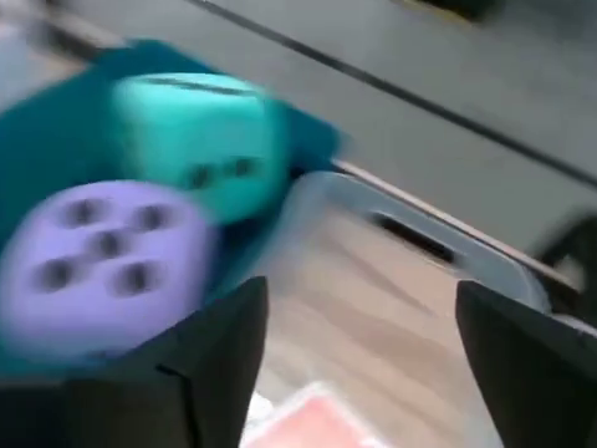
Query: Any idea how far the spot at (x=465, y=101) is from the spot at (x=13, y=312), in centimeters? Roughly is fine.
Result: About 195 centimeters
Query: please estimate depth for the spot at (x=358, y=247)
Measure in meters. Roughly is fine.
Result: About 0.30 meters
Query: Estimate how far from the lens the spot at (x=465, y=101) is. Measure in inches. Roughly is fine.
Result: About 71 inches
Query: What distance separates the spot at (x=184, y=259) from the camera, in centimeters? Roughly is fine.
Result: About 19 centimeters
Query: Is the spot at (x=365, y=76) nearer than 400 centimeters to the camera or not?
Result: Yes
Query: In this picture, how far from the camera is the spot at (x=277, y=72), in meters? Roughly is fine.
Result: About 1.79 meters
